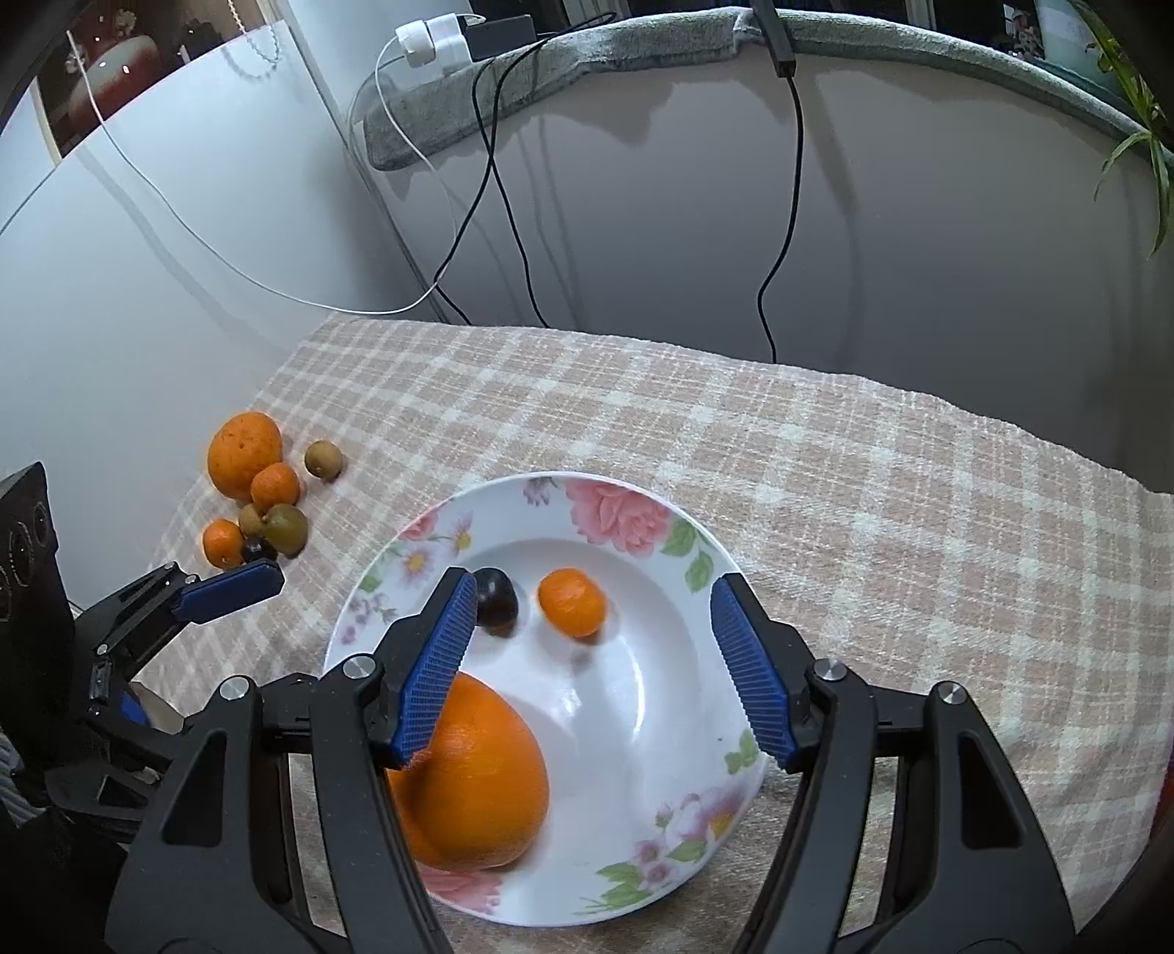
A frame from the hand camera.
<question>How wide does the hand have to open to take the small orange fruit at (572, 601) (centimetres)? Just the number.</question>
<answer>2.9</answer>
<question>How long would a straight line from the dark fruit at (495, 591) to the small orange fruit at (572, 601) be (centimetres)? Just the number.</question>
<answer>3.4</answer>
<question>Estimate the distance between the camera and the small orange fruit at (572, 601). Measure in centimetres. Just the number.</question>
<answer>16.3</answer>
